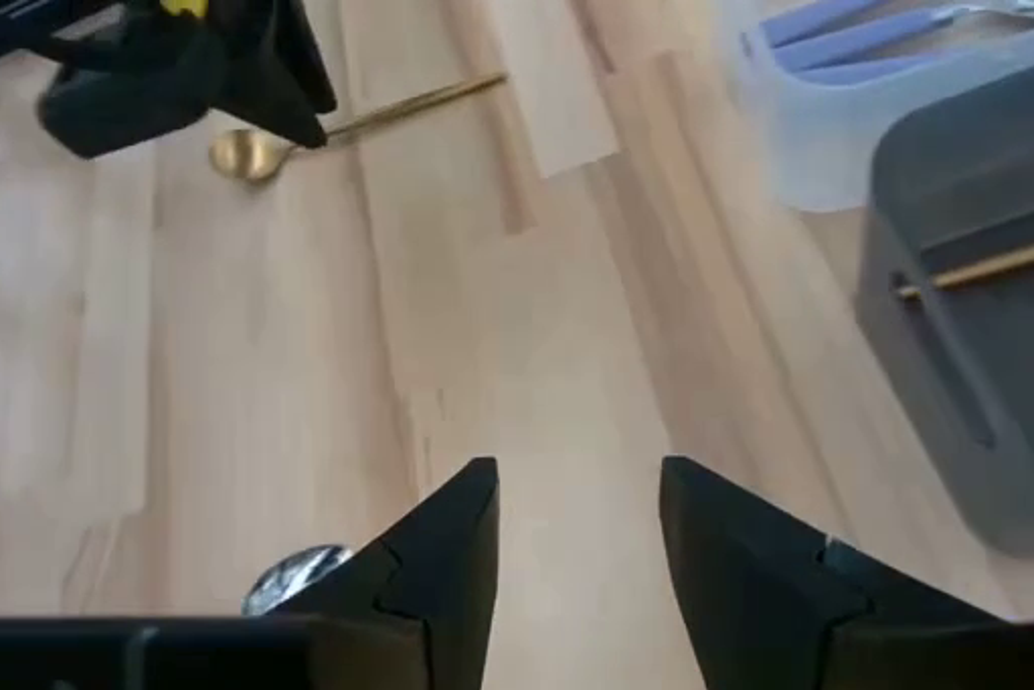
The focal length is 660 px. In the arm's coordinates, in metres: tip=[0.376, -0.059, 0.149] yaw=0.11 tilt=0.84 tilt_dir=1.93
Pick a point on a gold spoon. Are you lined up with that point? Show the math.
Gold spoon: pixel (245, 152)
Spot straight below the gripper: (667, 592)
Gap right in the image ≈ -0.222 m
Gap up in the image ≈ 0.254 m
Image right, in the arm's axes = (cos(yaw), sin(yaw)) = (cos(0.11), sin(0.11)) = (0.994, 0.110)
Image up, in the arm's axes = (-sin(yaw), cos(yaw)) = (-0.110, 0.994)
Move = gap right × image right + gap up × image up = -0.222 × (0.994, 0.110) + 0.254 × (-0.110, 0.994) = (-0.249, 0.228) m
Goal = tip + move = (0.376, -0.059) + (-0.249, 0.228) = (0.127, 0.169) m
Length of the move = √((-0.249)² + 0.228²) = 0.338 m
Lined up (within 0.02 m)? 0.338 ≥ 0.02, so no
